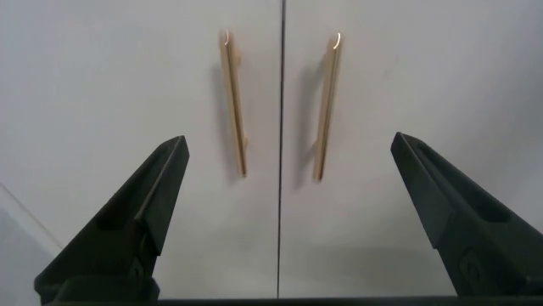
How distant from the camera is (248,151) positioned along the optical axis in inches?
12.01

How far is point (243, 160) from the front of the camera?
0.959ft

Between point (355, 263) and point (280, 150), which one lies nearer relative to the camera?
point (280, 150)

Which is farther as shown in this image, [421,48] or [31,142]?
[31,142]

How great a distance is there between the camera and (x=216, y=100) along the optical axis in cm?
26.1

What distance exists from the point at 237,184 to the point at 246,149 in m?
0.061

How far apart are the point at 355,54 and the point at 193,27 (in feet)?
0.421

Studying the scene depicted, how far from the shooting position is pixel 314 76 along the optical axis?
0.775 ft

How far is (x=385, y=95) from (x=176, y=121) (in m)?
0.201

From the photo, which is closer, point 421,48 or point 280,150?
point 421,48

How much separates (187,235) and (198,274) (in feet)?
0.466

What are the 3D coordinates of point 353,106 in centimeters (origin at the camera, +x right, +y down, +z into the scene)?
(7.7, -4.3, 25.4)

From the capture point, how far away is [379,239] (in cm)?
40.6

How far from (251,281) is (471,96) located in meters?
0.475

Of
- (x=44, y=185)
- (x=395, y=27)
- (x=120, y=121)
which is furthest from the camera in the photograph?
(x=44, y=185)

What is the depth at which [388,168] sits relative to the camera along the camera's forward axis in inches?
12.06

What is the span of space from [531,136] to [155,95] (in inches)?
14.18

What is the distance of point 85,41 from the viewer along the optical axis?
0.757 ft

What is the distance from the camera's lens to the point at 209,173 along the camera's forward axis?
0.335 meters

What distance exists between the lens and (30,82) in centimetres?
26.3

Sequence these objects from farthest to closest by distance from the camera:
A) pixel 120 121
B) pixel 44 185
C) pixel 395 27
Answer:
pixel 44 185 > pixel 120 121 > pixel 395 27

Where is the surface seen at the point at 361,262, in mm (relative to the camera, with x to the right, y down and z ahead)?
(153, 179, 459)

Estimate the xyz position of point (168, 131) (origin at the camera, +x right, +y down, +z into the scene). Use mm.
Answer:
(-105, -24, 293)
